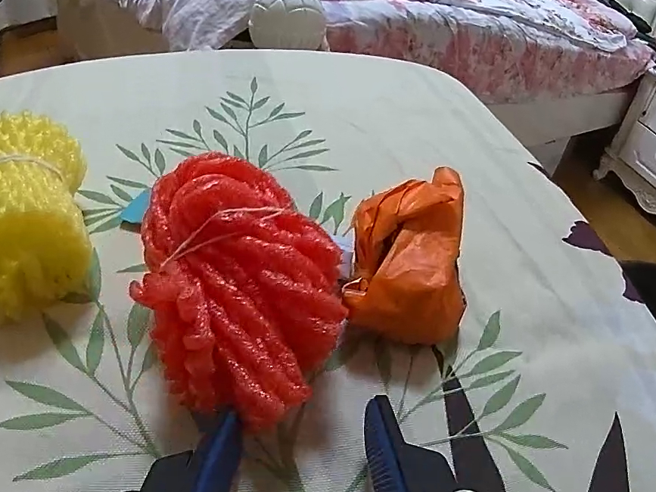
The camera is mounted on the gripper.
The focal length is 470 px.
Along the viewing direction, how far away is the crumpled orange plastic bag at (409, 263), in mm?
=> About 139 mm.
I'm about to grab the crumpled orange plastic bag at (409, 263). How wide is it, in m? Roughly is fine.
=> I'd say 0.03 m.
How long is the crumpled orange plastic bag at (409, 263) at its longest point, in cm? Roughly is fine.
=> 5 cm or so.
